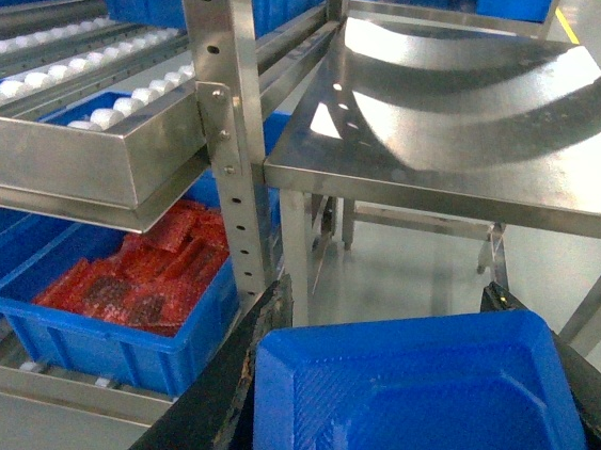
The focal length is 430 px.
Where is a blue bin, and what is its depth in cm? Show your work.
Pixel: (464, 381)
Endpoints: (255, 380), (566, 380)
Size in the image = 566 - 255 = 311 px
Actual size ≈ 4.6 cm
Distance = focal length × actual size / size in the image = 430 × 4.6 / 311 = 6.4 cm
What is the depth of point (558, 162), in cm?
60.4
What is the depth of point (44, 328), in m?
0.705
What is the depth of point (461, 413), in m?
0.058
